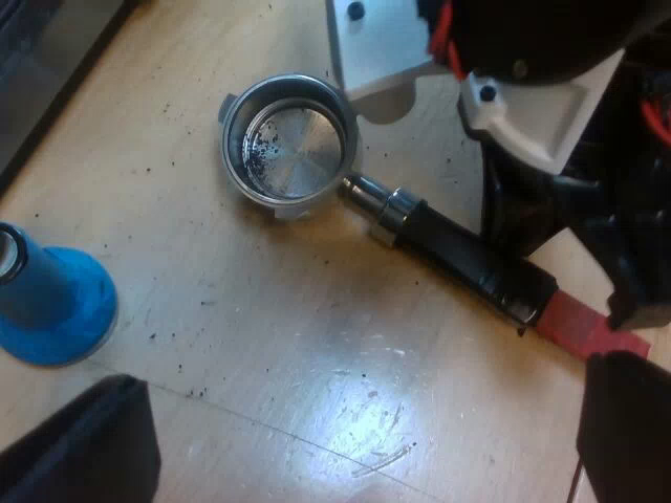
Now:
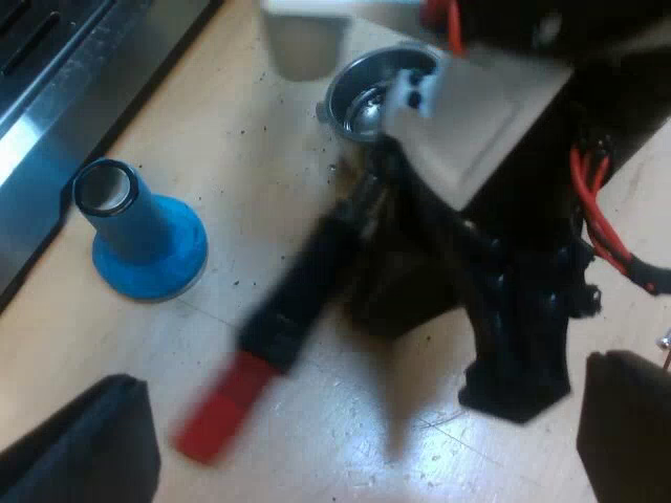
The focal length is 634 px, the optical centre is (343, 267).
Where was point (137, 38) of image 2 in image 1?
[20, 79]
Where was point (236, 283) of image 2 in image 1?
[152, 336]
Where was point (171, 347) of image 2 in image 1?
hidden
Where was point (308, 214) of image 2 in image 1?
[227, 254]
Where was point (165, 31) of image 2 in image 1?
[51, 69]
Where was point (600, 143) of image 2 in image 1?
moved
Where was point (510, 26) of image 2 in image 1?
moved
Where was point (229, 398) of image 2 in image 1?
hidden
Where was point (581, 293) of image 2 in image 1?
moved
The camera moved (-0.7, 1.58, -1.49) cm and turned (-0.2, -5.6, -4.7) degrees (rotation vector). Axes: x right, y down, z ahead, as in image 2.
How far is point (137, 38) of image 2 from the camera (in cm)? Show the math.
In image 1: (20, 79)
Lens distortion: small
With the camera's turn undone = (20, 79) rotated by (0.2, 5.6, 4.7) degrees = (110, 62)
Disparity in x = 110 - 137 = -27 px
Pixels from centre = 110 - 343 = -233 px
Depth = (focal length * move right - pixels from centre * move ahead) / disparity = (634 * (-0.7) - (-233) * (-1.49)) / (-27) = (-443.8 - 347.17) / (-27) = -790.97 / (-27) = 29.3 cm
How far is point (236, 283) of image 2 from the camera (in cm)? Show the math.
In image 1: (152, 336)
Lens distortion: small
With the camera's turn undone = (152, 336) rotated by (0.2, 5.6, 4.7) degrees = (213, 319)
Disparity in y = 319 - 283 = 36 px
Pixels from centre = 319 - 267 = 52 px
Depth = (focal length * move down - pixels from centre * move ahead) / disparity = (634 * 1.58 - 52 * (-1.49)) / 36 = (1001.72 - (-77.48)) / 36 = 1079.2 / 36 = 30.0 cm
